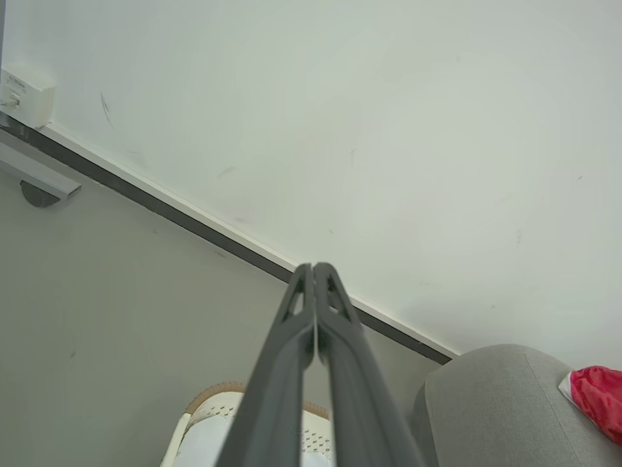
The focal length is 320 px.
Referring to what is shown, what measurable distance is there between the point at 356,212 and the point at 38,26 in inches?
27.72

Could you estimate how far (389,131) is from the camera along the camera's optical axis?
2.014 feet

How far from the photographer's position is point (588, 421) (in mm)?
462

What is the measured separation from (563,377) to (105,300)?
0.822 metres

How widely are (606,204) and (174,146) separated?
3.004 ft

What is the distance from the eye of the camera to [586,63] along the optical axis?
52.6cm

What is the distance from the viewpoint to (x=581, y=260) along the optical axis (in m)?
0.728

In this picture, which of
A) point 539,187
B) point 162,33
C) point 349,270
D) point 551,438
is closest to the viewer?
point 551,438

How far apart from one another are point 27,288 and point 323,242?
0.564 m

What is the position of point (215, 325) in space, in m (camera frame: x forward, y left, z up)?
(0.634, 0.195, -0.189)

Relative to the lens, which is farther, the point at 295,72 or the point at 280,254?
the point at 280,254

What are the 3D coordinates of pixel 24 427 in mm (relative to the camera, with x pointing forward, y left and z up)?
(369, 367, -249)

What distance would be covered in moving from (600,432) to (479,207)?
43.8cm

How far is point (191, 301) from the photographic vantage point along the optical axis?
25.28 inches

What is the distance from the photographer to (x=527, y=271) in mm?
758

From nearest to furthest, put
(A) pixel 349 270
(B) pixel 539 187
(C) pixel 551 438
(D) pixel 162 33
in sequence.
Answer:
(C) pixel 551 438 < (D) pixel 162 33 < (B) pixel 539 187 < (A) pixel 349 270

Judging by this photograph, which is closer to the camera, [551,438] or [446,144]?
[551,438]

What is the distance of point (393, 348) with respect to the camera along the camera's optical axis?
88.7 cm

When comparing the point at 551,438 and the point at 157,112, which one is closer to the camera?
the point at 551,438

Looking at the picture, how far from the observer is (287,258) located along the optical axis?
79.4cm

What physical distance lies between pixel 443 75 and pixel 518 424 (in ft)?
1.948

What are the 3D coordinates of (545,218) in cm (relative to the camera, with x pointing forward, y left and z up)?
(68.1, -51.1, 3.3)

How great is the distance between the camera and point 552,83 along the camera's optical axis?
0.547 meters
